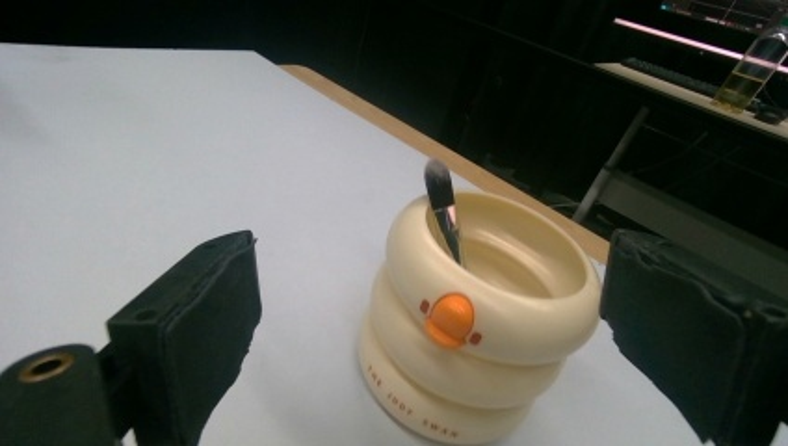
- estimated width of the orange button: 1.6 cm
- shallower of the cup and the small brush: the cup
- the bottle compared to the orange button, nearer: the orange button
